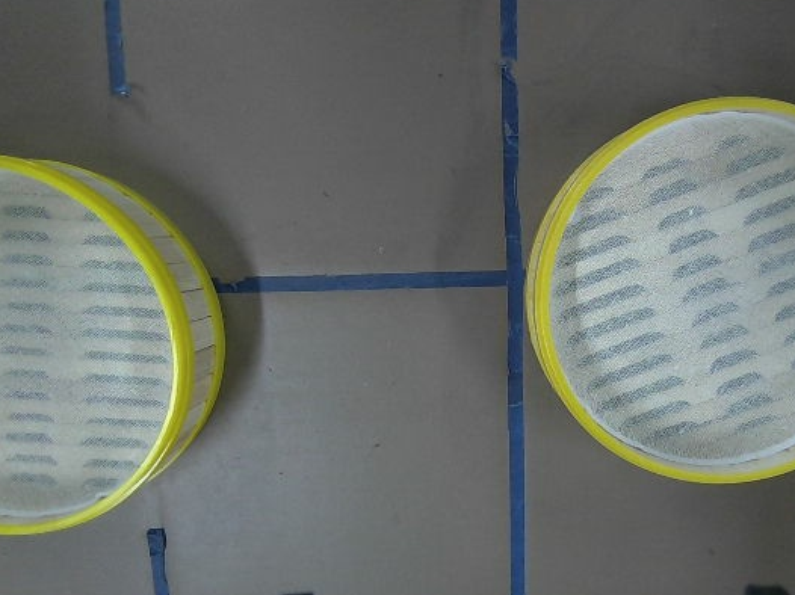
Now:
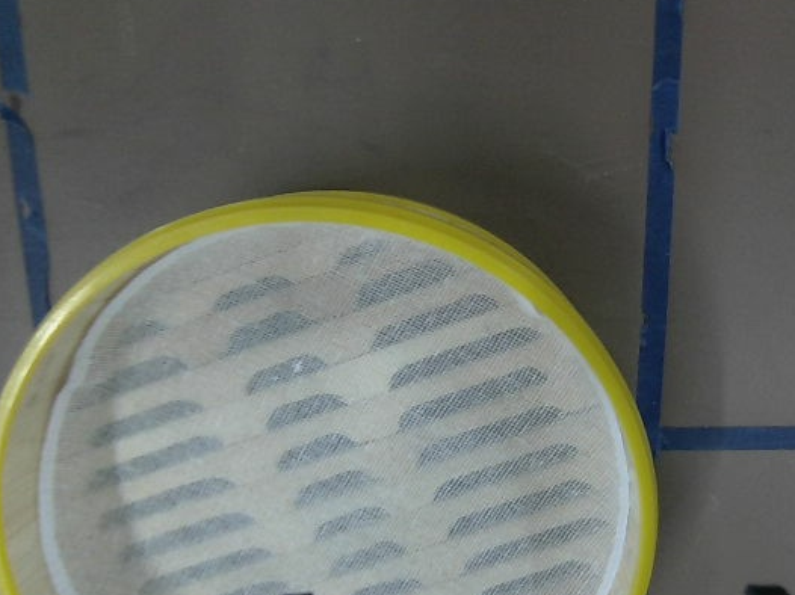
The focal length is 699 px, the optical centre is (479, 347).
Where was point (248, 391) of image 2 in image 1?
[660, 228]
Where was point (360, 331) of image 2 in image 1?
[729, 189]
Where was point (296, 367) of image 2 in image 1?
[690, 212]
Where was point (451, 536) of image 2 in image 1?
[777, 320]
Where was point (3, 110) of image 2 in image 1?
[501, 69]
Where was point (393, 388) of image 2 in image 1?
[747, 224]
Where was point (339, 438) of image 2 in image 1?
[712, 257]
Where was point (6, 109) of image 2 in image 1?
[503, 68]
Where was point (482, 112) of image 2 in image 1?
[786, 67]
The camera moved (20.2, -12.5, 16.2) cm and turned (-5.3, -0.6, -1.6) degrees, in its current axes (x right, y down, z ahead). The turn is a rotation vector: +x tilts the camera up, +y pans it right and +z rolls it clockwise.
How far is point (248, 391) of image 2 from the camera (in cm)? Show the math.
Match in image 1: (660, 228)
Lens distortion: small
With the camera's turn undone = (660, 228) rotated by (5.3, 0.6, 1.6) degrees = (676, 165)
Parallax in x = 676 - 248 = 428 px
Pixels from centre = 676 - 479 = 197 px
Depth = (focal length * move right - pixels from centre * move ahead) / parallax = (699 * 20.2 - 197 * 16.2) / 428 = (14119.8 - 3191.4) / 428 = 10928.4 / 428 = 25.5 cm
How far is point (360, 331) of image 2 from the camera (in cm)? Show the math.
Match in image 1: (729, 189)
Lens distortion: small
With the camera's turn undone = (729, 189) rotated by (5.3, 0.6, 1.6) degrees = (749, 126)
Parallax in x = 749 - 360 = 389 px
Pixels from centre = 749 - 479 = 270 px
Depth = (focal length * move right - pixels from centre * move ahead) / parallax = (699 * 20.2 - 270 * 16.2) / 389 = (14119.8 - 4374) / 389 = 9745.8 / 389 = 25.1 cm
